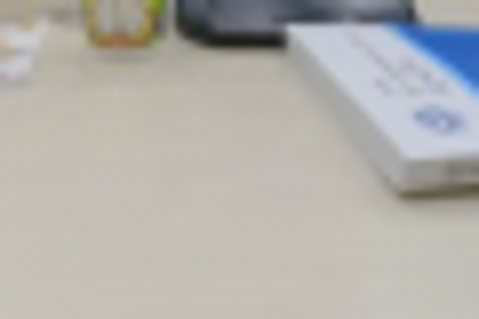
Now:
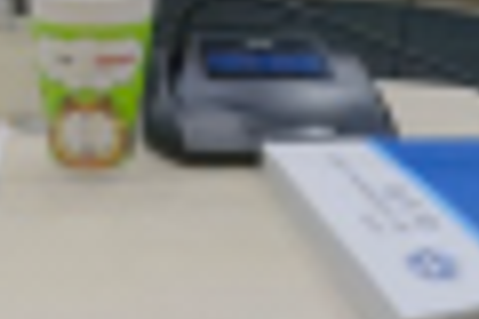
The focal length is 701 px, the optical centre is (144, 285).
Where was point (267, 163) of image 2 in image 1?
[290, 43]
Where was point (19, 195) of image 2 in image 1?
[57, 72]
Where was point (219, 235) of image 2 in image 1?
[241, 101]
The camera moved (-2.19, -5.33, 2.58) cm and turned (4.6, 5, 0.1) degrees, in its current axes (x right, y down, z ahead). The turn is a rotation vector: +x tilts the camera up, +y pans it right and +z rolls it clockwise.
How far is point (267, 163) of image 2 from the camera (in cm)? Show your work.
In image 1: (290, 43)
Lens distortion: too large to triangulate
Depth ~ 48.7 cm
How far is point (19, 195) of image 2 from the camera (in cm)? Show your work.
In image 1: (57, 72)
Lens distortion: too large to triangulate
Depth ~ 46.4 cm
